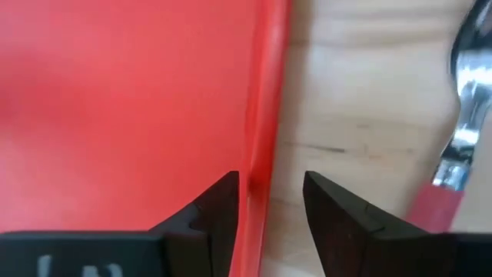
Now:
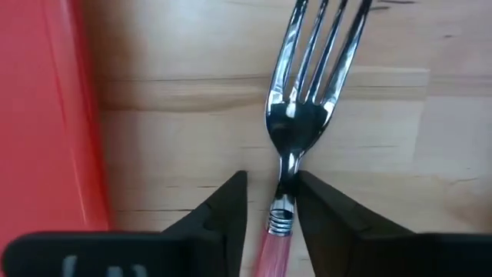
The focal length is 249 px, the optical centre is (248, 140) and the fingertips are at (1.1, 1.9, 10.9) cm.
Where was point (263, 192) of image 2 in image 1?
[430, 141]
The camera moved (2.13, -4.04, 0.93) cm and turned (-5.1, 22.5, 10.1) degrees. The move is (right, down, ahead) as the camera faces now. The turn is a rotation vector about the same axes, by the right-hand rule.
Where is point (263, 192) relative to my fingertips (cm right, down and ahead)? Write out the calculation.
Match in image 1: (430, 141)
Lens distortion: small
Corrected for the turn = (430, 141) rotated by (5.1, -22.5, -10.1) degrees = (306, 101)
Parallax in y = 101 - 192 = -91 px
Pixels from centre = 101 - 140 = -39 px
Depth = (focal length × move down - pixels from centre × move ahead) / parallax = (249 × (-4.04) - (-39) × 0.93) / (-91) = (-1005.96 - (-36.27)) / (-91) = -969.69 / (-91) = 10.7 cm
Right of the camera = (x - centre x) × depth / focal length = (263 - 248) × 10.7 / 249 = 0.6 cm
Down from the camera = (y - centre y) × depth / focal length = (192 - 140) × 10.7 / 249 = 2.2 cm
From the fingertips = (right, down, depth) - fingertips = (0.6, 2.2, 10.7) - (1.1, 1.9, 10.9) = (-0.5, 0.3, -0.2) cm
Would closing now pinch that exact spot? yes
